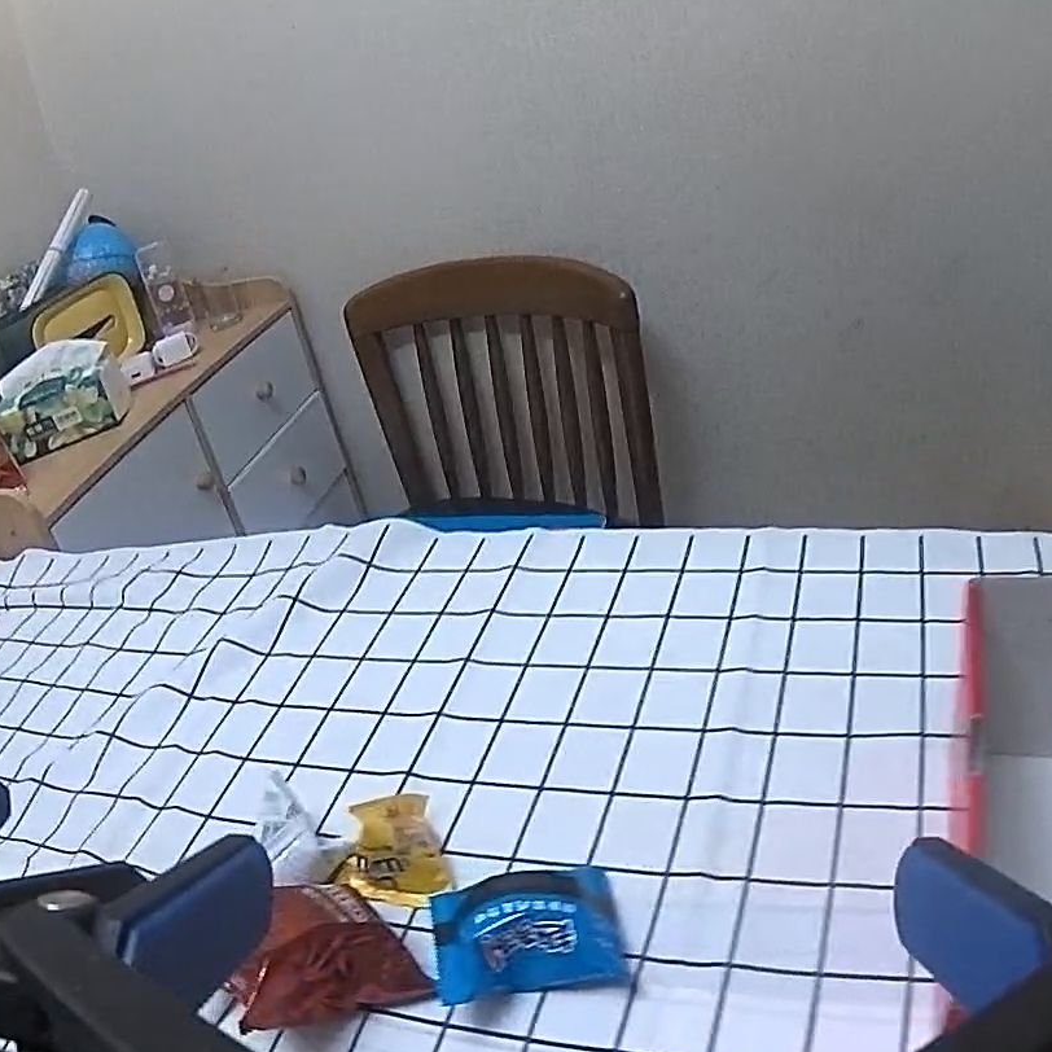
**Question:** Moving from the crinkled red-brown packet @ x=323, y=958 to the blue packet @ x=526, y=933, does the horizontal pixel coordinate increase?
**Answer:** yes

**Question:** Which side of the blue packet @ x=526, y=933, right or left from the camera's view, is nearer to the crinkled red-brown packet @ x=323, y=958 for a hand to reach in?
**Answer:** left

